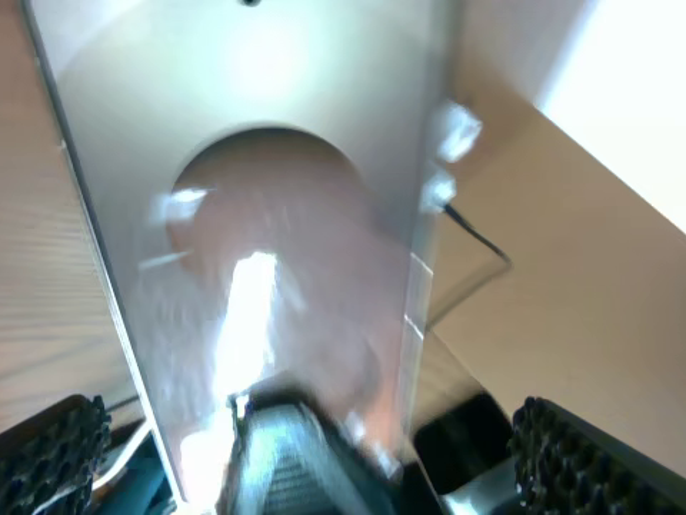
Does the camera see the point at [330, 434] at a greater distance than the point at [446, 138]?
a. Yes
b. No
b
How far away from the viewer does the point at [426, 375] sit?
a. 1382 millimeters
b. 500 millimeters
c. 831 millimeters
c
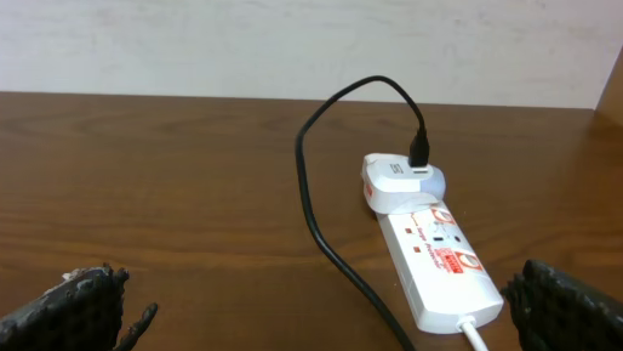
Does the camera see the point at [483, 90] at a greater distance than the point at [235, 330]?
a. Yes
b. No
a
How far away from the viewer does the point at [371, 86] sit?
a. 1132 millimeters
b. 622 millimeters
b
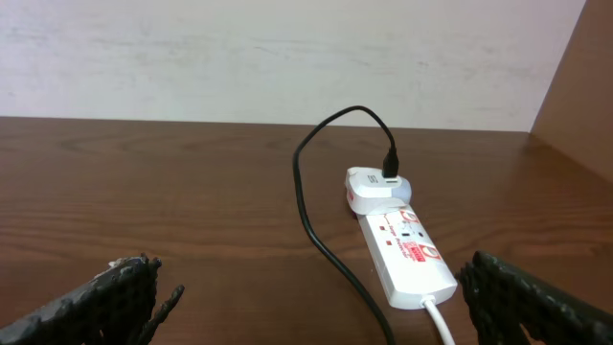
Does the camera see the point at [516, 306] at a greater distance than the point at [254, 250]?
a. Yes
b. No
b
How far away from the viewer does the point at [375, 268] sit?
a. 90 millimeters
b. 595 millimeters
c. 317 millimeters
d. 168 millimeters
c
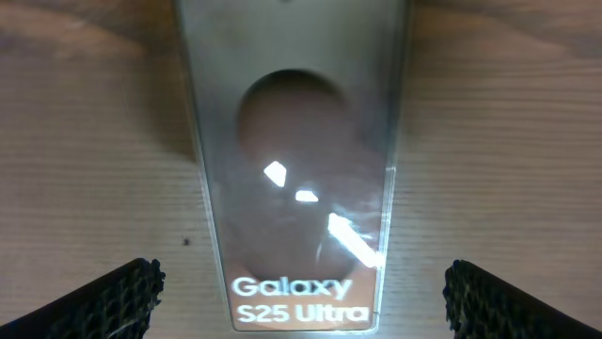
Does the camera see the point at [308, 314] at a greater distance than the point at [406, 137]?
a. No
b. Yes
b
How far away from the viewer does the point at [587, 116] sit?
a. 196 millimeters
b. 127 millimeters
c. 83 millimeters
b
